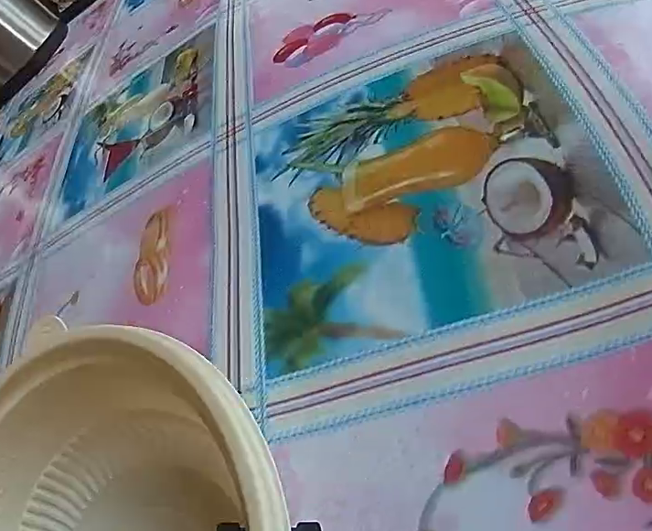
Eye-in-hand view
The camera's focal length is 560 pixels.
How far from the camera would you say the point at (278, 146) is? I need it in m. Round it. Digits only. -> 0.24
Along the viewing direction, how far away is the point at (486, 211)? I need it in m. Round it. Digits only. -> 0.18
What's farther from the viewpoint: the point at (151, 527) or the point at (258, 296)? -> point at (258, 296)
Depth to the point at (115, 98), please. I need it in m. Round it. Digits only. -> 0.37
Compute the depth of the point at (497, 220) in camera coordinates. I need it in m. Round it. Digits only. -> 0.17
